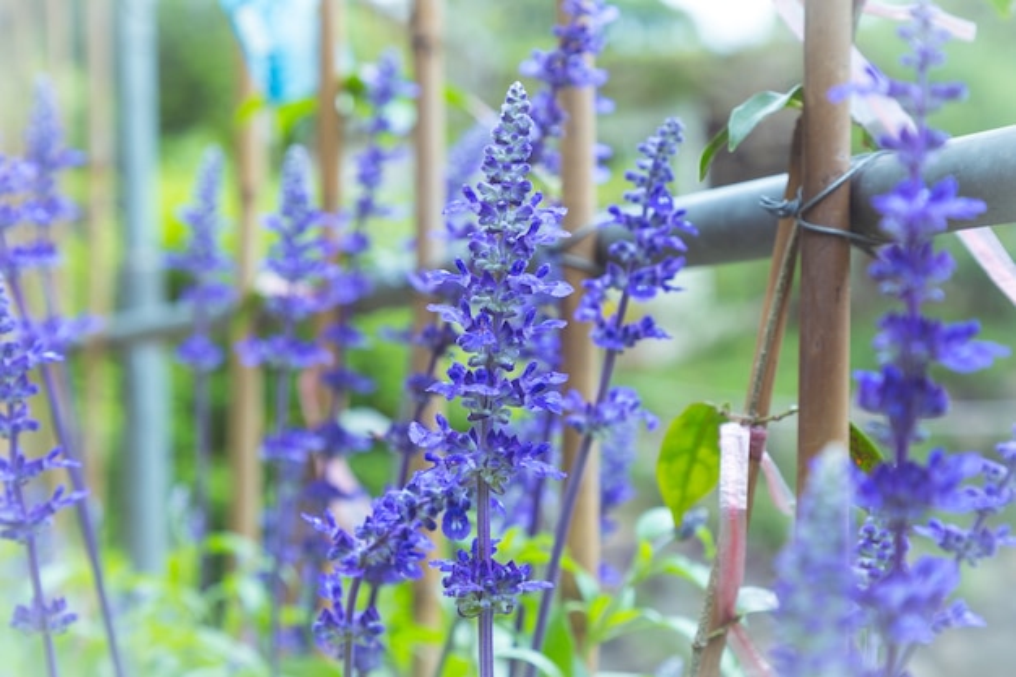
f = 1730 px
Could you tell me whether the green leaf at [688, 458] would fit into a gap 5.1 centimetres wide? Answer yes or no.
yes
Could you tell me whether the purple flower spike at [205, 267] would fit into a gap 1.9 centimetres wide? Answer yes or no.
no
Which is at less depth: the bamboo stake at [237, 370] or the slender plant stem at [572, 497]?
the slender plant stem
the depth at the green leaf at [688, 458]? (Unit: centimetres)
65.6 centimetres
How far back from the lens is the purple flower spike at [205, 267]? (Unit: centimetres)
118.7 centimetres
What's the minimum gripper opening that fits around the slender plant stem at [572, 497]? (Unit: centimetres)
0.4 centimetres
